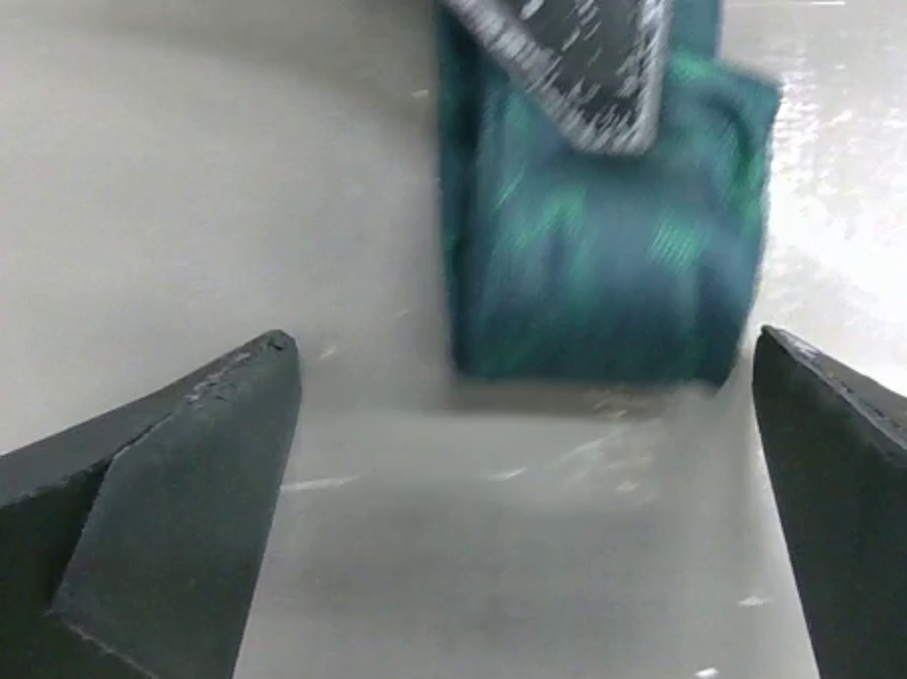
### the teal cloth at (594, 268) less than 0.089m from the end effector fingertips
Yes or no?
Yes

